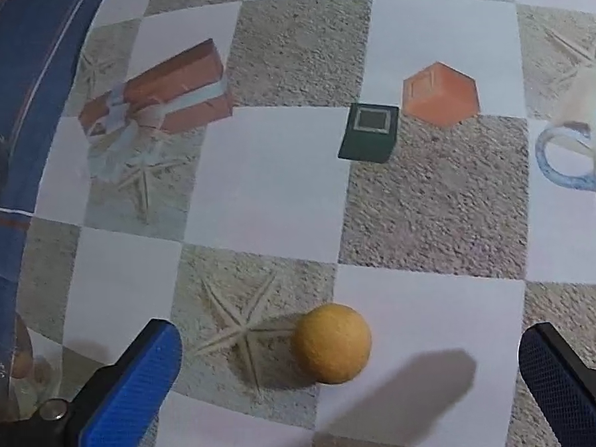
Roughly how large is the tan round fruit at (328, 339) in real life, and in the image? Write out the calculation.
True size ≈ 2.4 cm
Edges: (304, 315), (360, 371)
Apparent size = sqrt((360 - 304)^2 + (371 - 315)^2) = 79 px
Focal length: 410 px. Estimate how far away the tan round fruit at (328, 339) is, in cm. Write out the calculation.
Depth = focal length * true size / apparent size = 410 * 2.4 / 79 = 12.5 cm
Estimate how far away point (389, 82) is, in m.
0.160
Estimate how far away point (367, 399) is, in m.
0.128
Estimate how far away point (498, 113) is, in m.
0.148
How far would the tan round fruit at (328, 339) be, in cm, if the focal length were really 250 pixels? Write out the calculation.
Depth = focal length * true size / apparent size = 250 * 2.4 / 79 = 7.6 cm
